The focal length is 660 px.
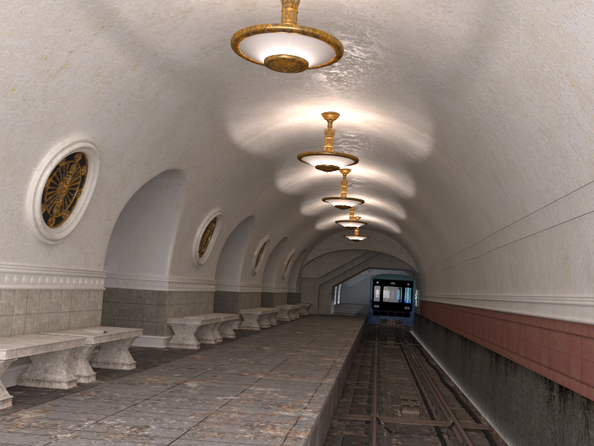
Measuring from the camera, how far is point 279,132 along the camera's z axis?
1152cm

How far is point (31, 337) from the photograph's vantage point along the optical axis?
6664mm

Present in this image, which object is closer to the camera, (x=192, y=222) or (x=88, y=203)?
(x=88, y=203)

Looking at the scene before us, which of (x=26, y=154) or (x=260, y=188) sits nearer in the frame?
(x=26, y=154)

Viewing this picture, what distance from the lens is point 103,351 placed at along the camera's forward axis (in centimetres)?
844

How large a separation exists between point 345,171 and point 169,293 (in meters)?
5.67

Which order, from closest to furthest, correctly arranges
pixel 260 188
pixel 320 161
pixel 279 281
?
1. pixel 320 161
2. pixel 260 188
3. pixel 279 281

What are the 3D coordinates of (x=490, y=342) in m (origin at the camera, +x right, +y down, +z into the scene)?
(3.31, 2.04, 11.15)

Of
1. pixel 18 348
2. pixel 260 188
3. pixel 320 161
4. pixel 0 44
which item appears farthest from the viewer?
pixel 260 188

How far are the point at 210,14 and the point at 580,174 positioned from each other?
389cm

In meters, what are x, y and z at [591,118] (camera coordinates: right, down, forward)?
(2.29, -0.81, 5.08)

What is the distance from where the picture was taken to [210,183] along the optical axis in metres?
11.8

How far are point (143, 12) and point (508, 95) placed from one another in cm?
357

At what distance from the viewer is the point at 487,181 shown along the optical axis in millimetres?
9194

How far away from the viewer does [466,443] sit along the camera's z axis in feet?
29.3

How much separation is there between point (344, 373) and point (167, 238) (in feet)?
12.6

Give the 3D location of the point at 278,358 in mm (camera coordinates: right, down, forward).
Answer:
(-299, 2193, 10624)

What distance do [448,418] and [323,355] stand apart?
2.40 meters

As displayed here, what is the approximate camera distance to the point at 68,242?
776 centimetres

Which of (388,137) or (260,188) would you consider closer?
(388,137)

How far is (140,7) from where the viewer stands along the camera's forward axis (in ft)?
20.0

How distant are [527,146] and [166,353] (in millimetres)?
6450

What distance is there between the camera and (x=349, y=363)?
12.9m
